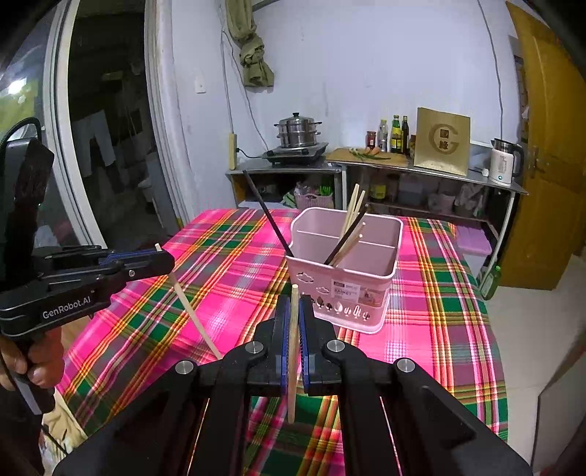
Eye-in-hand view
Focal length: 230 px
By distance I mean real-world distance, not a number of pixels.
Query: I'm wondering how far the spot at pixel (136, 193) is from the spot at pixel (267, 256).
Result: 3.16 metres
Query: The spot at pixel (263, 96) is how far from the camera?
Result: 1.46 metres
Query: How far is the spot at pixel (136, 193) from where the picture was taken?
Result: 2.64 metres
Query: Distance of the spot at pixel (193, 178) from the lens?
Result: 1.16 metres
Query: What is the depth value of the spot at pixel (267, 256)?
Result: 0.49 metres
Query: does the camera sit more than 4 metres from the spot at pixel (147, 130)
True or false?
Result: false
